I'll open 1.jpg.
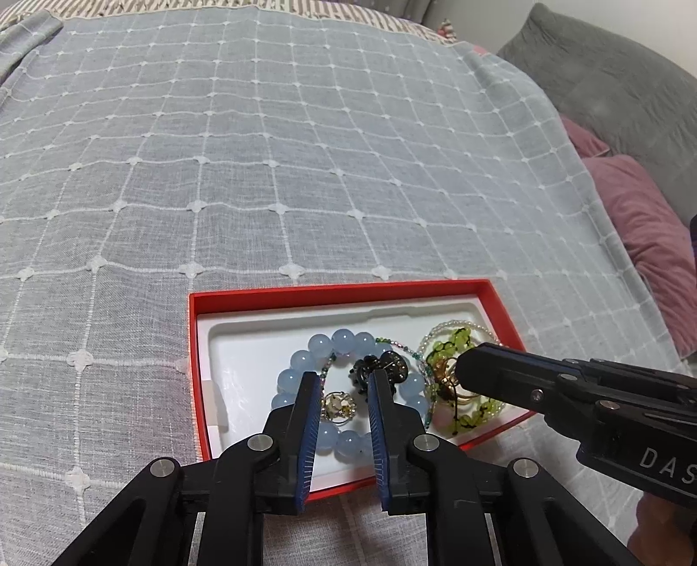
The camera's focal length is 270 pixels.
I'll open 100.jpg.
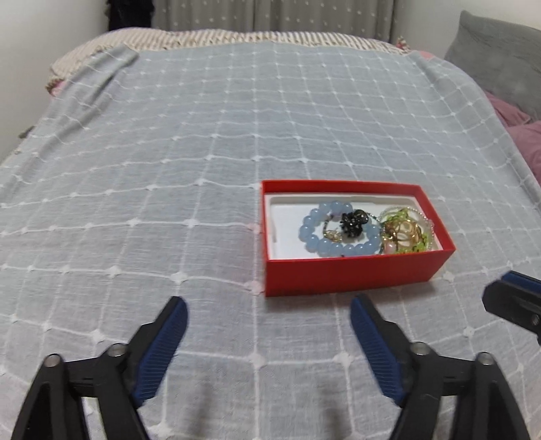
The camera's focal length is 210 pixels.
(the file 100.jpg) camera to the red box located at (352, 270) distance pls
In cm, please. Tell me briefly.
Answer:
Approximately 19.0 cm.
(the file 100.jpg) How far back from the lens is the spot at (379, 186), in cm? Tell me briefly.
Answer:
About 24.4 cm.
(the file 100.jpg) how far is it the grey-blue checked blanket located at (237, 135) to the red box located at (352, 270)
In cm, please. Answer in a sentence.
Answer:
They're about 32.5 cm apart.
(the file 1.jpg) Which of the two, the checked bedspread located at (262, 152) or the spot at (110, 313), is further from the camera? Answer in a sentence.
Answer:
That's the checked bedspread located at (262, 152).
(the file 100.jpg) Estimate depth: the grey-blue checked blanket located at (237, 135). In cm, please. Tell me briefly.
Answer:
41.5 cm.
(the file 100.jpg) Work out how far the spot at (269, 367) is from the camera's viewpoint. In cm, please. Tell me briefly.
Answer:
About 16.9 cm from the camera.
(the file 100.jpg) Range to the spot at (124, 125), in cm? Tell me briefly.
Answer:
47.0 cm from the camera.
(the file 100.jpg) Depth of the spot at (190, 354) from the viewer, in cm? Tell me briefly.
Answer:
Depth: 17.1 cm.
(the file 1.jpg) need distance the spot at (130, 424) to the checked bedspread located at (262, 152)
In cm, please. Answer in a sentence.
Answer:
They're about 28.9 cm apart.
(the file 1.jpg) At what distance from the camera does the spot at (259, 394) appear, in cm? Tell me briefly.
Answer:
Looks like 13.4 cm.
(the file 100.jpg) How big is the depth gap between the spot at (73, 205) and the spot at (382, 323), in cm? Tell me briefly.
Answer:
Approximately 19.6 cm.
